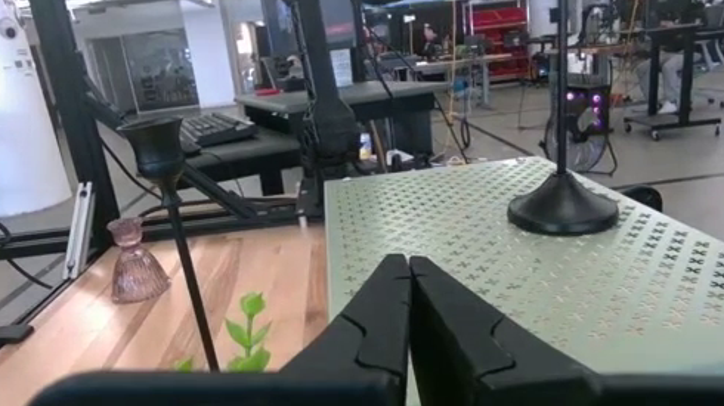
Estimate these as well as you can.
the black holder located at x=560, y=210 left or right of hand ... right
the black holder located at x=560, y=210 distance along gripper axis (centimeters) ... 18
